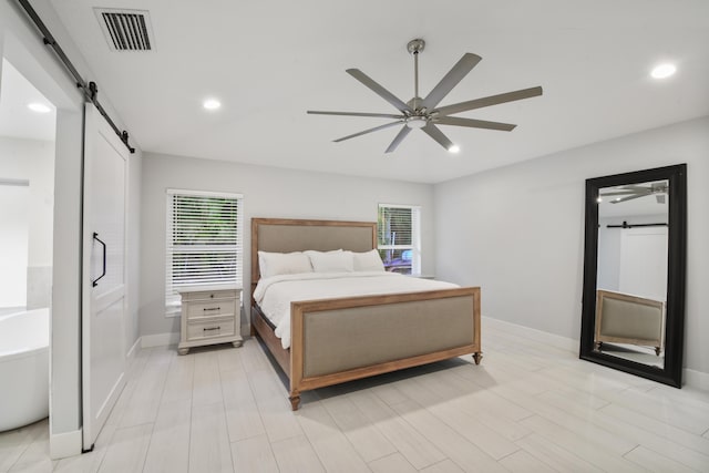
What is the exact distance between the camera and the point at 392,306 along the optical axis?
2779 millimetres

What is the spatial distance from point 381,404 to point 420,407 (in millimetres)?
295

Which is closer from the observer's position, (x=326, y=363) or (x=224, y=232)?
(x=326, y=363)

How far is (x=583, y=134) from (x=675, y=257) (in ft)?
4.69

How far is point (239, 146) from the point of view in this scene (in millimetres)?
3646

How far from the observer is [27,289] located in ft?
10.2

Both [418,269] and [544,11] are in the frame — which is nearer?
[544,11]

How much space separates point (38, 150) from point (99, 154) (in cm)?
188

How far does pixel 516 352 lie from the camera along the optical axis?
354 cm

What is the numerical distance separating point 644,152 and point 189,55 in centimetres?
409

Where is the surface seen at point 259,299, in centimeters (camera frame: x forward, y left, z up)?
(371, 112, -75)

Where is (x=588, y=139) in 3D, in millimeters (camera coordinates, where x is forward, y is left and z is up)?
(3395, -2541, 1057)

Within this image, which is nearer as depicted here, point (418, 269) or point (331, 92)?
point (331, 92)

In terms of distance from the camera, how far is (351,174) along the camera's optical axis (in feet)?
16.6

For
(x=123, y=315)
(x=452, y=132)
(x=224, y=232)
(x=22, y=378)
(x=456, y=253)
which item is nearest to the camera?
(x=22, y=378)

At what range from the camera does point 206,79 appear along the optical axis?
7.12ft

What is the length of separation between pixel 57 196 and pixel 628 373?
4787mm

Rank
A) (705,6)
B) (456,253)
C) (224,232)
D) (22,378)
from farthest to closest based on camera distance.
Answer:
(456,253)
(224,232)
(22,378)
(705,6)

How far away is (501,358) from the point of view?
11.1ft

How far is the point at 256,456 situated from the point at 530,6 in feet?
9.33

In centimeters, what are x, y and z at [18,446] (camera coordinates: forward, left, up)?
(191, 205, -128)

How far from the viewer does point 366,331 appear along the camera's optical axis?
2648mm

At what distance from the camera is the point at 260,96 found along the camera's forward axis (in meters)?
2.48
